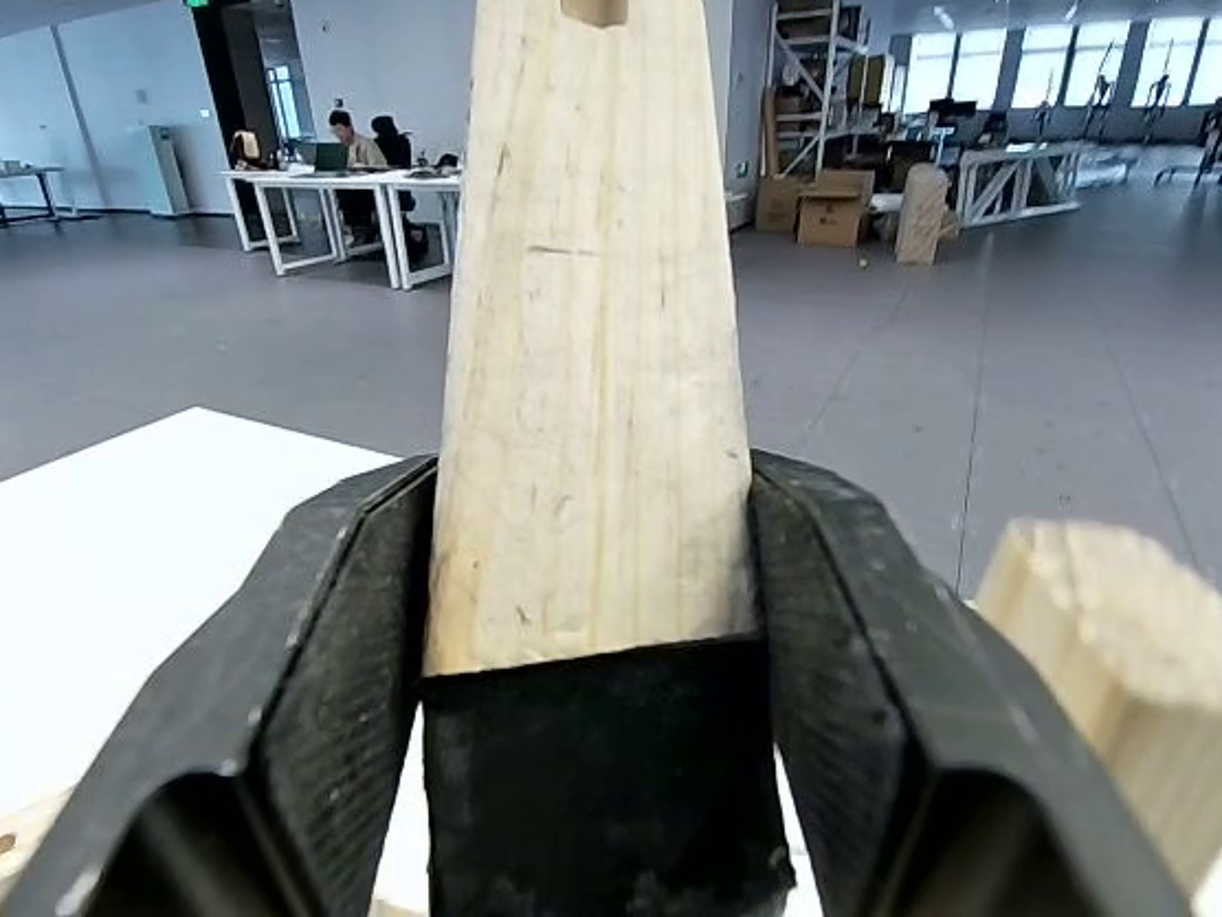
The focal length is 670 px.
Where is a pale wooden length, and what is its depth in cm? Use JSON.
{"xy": [592, 465], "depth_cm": 8.2}
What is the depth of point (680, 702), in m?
0.076
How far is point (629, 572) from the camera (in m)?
0.079
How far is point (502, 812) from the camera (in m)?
0.074
